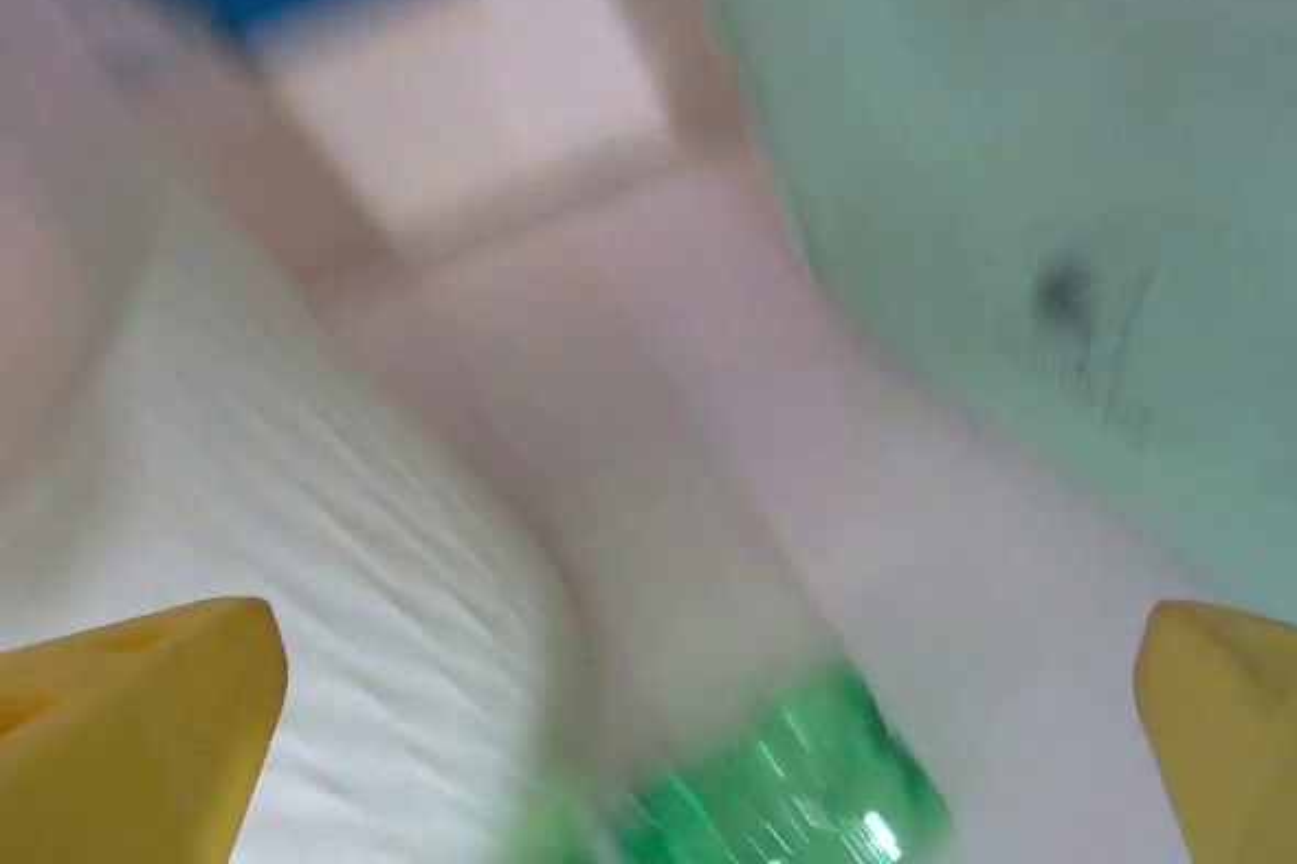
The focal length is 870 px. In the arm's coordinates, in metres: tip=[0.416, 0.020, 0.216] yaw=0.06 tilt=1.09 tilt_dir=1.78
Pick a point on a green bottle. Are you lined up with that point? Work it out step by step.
Green bottle: at (814, 785)
Where the gripper would land if it went straight down: (891, 818)
Offset right in the picture ≈ -0.021 m
Offset up in the picture ≈ 0.008 m
Picture right, in the arm's axes = (cos(yaw), sin(yaw)) = (cos(0.06), sin(0.06)) = (0.998, 0.060)
Picture up, in the arm's axes = (-sin(yaw), cos(yaw)) = (-0.060, 0.998)
Move = offset right × picture right + offset up × picture up = -0.021 × (0.998, 0.060) + 0.008 × (-0.060, 0.998) = (-0.021, 0.007) m
New position = tip + move = (0.416, 0.020) + (-0.021, 0.007) = (0.395, 0.027) m
Distance to move = √((-0.021)² + 0.007²) = 0.022 m
Lined up (within 0.02 m)? 0.022 ≥ 0.02, so no
